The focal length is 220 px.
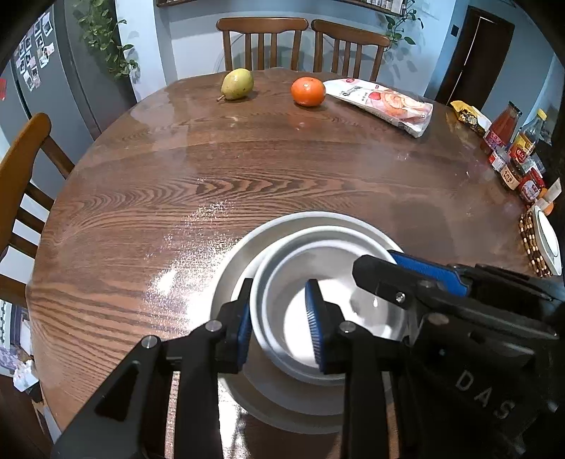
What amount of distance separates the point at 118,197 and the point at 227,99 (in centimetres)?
25.5

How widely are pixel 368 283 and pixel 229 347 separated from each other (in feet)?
0.230

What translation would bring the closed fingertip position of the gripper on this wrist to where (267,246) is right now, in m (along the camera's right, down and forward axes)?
(-0.010, -0.025, 0.008)

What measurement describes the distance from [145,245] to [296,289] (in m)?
0.161

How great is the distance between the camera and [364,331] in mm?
71

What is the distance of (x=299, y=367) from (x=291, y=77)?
54.2cm

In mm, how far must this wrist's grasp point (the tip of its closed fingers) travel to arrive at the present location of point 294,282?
12

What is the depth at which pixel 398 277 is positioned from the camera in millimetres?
86

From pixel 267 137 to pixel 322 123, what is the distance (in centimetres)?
9.9

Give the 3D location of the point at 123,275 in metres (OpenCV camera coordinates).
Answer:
(-0.159, 0.044, 0.168)

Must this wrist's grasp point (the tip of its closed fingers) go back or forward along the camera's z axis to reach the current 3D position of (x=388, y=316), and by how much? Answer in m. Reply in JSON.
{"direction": "back", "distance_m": 0.027}

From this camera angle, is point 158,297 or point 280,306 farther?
point 158,297

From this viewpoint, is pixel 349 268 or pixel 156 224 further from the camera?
pixel 156 224

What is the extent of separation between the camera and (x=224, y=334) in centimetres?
7.5

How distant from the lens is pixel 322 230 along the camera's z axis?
0.390 feet

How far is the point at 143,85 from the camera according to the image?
0.852 m

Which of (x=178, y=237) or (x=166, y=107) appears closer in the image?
(x=178, y=237)

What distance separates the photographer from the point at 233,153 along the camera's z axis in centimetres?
25.9

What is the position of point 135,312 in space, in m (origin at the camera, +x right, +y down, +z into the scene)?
(-0.135, 0.074, 0.153)

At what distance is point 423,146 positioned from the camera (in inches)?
12.41

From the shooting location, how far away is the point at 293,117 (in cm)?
31.3

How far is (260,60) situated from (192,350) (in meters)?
1.209

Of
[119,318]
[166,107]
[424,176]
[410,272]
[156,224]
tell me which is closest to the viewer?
[410,272]

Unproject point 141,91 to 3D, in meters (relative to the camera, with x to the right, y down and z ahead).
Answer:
(-0.850, -0.832, 0.879)

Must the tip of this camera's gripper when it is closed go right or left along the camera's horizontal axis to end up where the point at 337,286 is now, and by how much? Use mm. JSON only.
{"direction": "right", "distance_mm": 35}

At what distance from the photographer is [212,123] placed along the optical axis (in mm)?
297

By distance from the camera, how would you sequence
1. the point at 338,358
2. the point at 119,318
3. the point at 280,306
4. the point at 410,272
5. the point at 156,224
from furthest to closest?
the point at 156,224, the point at 119,318, the point at 280,306, the point at 410,272, the point at 338,358
